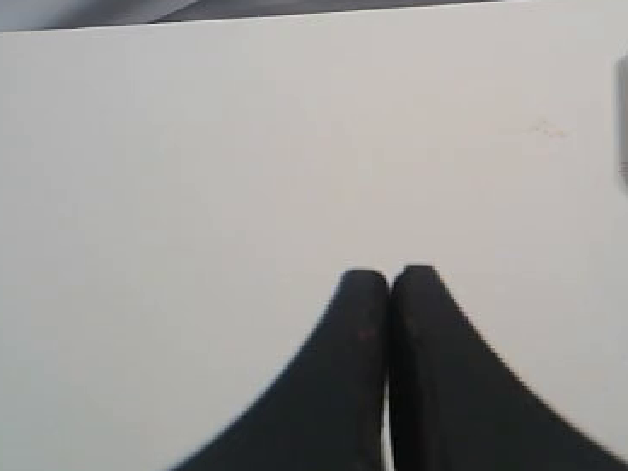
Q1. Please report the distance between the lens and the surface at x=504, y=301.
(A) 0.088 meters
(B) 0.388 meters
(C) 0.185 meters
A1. B

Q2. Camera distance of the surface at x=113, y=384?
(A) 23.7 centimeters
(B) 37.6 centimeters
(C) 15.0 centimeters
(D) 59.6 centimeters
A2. B

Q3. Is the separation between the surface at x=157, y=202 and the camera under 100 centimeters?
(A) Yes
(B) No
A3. A

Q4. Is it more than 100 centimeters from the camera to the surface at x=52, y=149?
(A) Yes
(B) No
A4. B

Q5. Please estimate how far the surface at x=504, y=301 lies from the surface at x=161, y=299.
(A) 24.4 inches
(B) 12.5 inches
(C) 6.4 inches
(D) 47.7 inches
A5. C

